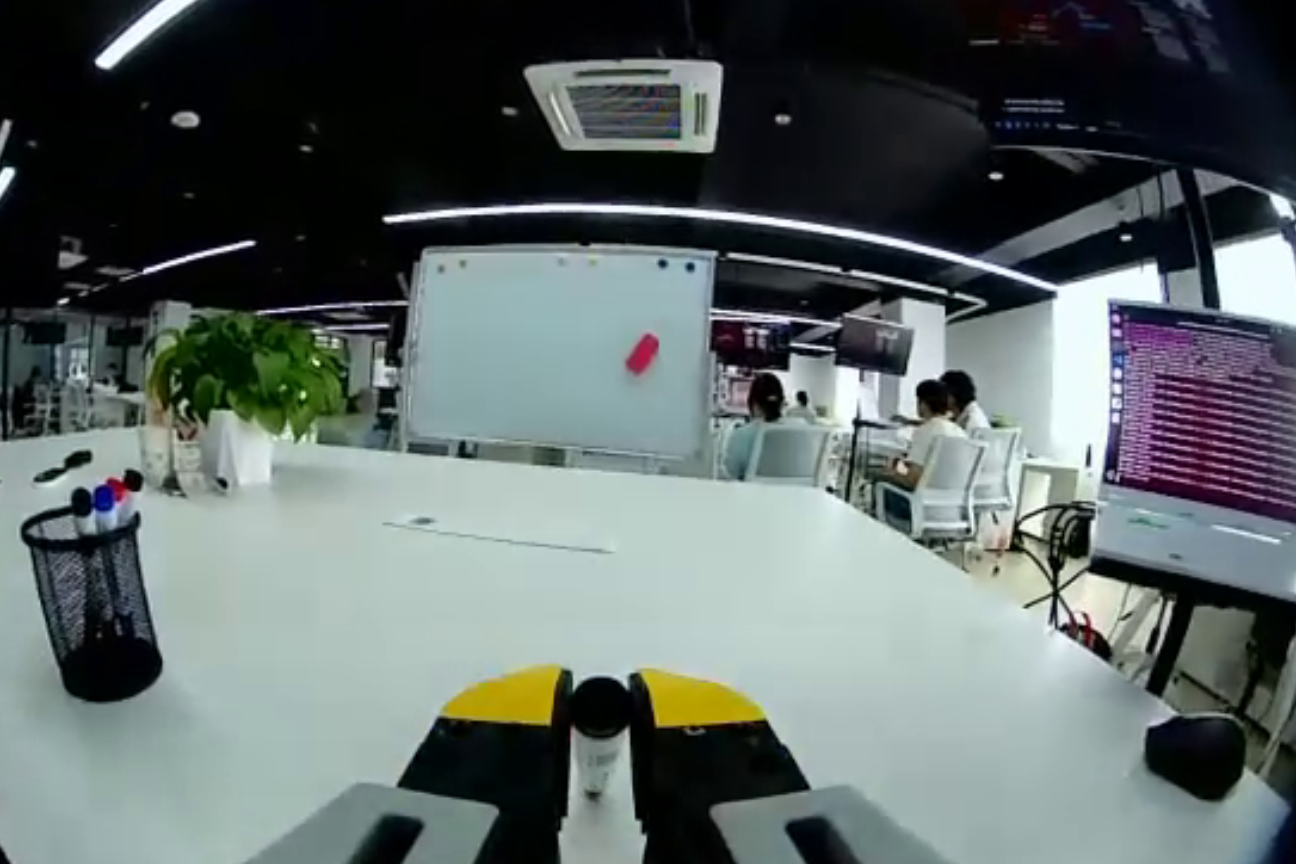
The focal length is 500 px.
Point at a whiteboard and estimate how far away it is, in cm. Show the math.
Pixel: (521, 332)
Endpoints: (554, 444), (564, 246)
Span in pixels = √((564 − 554)² + (444 − 246)²) = 198 px
Physical span ≈ 58.7 cm
Distance from the camera = focal length × physical span / span in pixels = 500 × 58.7 / 198 = 148.2 cm
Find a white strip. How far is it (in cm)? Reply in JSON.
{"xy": [500, 208], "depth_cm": 403.1}
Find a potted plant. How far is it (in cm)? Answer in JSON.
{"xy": [249, 375], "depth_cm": 65.1}
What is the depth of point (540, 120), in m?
2.756
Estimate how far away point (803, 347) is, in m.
5.557
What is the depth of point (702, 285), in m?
1.344
